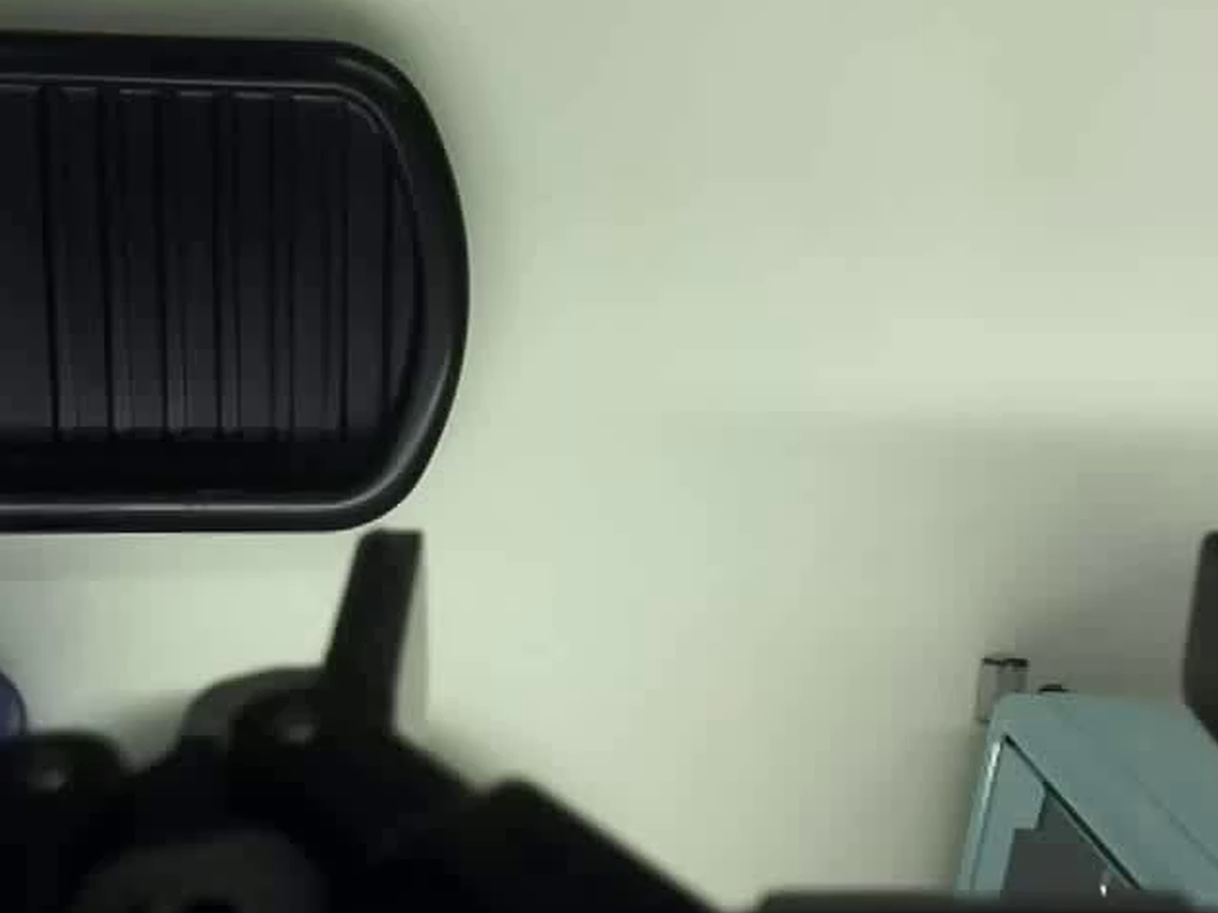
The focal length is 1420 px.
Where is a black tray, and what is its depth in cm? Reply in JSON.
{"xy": [27, 282], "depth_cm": 46.0}
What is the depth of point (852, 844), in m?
0.549
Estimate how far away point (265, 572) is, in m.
0.492
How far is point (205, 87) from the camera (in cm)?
44.7
